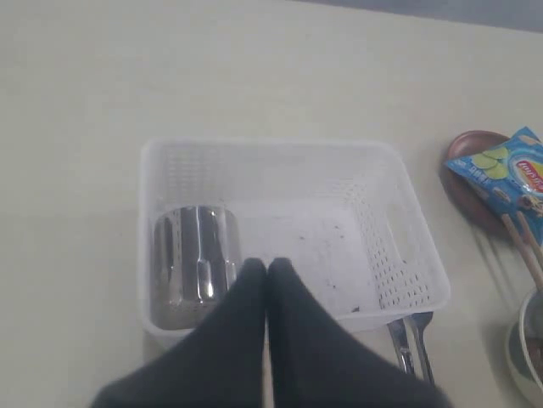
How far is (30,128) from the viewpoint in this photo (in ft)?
1.317

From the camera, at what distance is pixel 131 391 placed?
0.054 meters

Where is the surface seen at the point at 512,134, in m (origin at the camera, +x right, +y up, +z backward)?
(0.328, 0.069, -0.573)

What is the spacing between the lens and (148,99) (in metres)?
0.456

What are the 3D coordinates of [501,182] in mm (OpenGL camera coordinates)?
(251, 3, -460)

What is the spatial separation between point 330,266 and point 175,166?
17.0cm

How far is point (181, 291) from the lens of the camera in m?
0.314

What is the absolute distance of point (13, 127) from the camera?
0.397 metres

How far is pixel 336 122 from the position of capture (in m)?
0.505

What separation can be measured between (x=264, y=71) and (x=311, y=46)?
0.312 ft

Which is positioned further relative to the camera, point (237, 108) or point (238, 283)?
point (237, 108)

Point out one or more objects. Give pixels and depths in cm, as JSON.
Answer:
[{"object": "blue chip bag", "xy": [509, 174], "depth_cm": 46.4}, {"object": "plate", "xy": [464, 145], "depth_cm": 52.5}]

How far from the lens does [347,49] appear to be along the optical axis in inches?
23.19

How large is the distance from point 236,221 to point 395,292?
155 mm

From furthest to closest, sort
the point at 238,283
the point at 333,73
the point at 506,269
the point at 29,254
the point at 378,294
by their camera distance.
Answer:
the point at 333,73 > the point at 506,269 > the point at 378,294 > the point at 29,254 > the point at 238,283

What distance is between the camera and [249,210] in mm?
405

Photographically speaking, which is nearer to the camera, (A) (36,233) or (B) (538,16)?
(A) (36,233)

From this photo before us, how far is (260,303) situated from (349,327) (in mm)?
279
